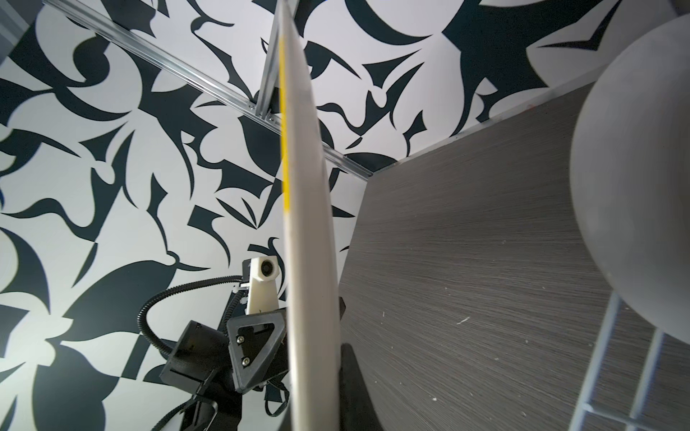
Operator: How much deeper does pixel (182, 78) sit in the image than pixel (399, 404)?
(a) 13 cm
(b) 27 cm
Robot: (b) 27 cm
Operator: Who's farther from the camera here, pixel (496, 164) or pixel (326, 76)?
(a) pixel (496, 164)
(b) pixel (326, 76)
Robot: (b) pixel (326, 76)
Operator: How far back from the lens is pixel (584, 308)?
(a) 15 cm
(b) 5 cm
(c) 26 cm
(d) 9 cm
Robot: (c) 26 cm
Operator: How far do you reckon pixel (136, 413) is from pixel (182, 78)?
(a) 248 cm
(b) 144 cm
(c) 83 cm
(d) 48 cm
Robot: (c) 83 cm
